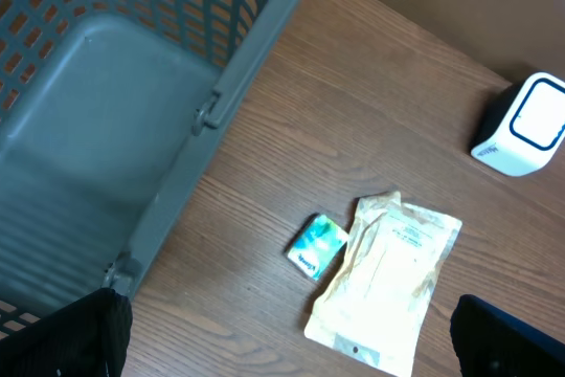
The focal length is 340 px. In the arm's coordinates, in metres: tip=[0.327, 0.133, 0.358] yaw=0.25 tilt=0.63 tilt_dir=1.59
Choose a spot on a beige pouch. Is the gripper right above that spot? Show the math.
Beige pouch: pixel (370, 308)
Where the gripper would land: (239, 256)
Offset right in the image ≈ 0.168 m
Offset up in the image ≈ -0.065 m
Image right, in the arm's axes = (cos(yaw), sin(yaw)) = (cos(0.25), sin(0.25)) = (0.969, 0.247)
Image up, in the arm's axes = (-sin(yaw), cos(yaw)) = (-0.247, 0.969)
Move = offset right × image right + offset up × image up = 0.168 × (0.969, 0.247) + (-0.065) × (-0.247, 0.969) = (0.179, -0.021) m
Goal = tip + move = (0.327, 0.133) + (0.179, -0.021) = (0.506, 0.112) m
Distance to move = √(0.179² + (-0.021)²) = 0.180 m
Lined up (within 0.02 m)? 0.180 ≥ 0.02, so no
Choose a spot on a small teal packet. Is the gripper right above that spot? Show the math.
Small teal packet: pixel (321, 240)
Where the gripper would land: (239, 256)
Offset right in the image ≈ 0.104 m
Offset up in the image ≈ 0.022 m
Image right, in the arm's axes = (cos(yaw), sin(yaw)) = (cos(0.25), sin(0.25)) = (0.969, 0.247)
Image up, in the arm's axes = (-sin(yaw), cos(yaw)) = (-0.247, 0.969)
Move = offset right × image right + offset up × image up = 0.104 × (0.969, 0.247) + 0.022 × (-0.247, 0.969) = (0.095, 0.047) m
Goal = tip + move = (0.327, 0.133) + (0.095, 0.047) = (0.422, 0.180) m
Distance to move = √(0.095² + 0.047²) = 0.106 m
Lined up (within 0.02 m)? 0.106 ≥ 0.02, so no
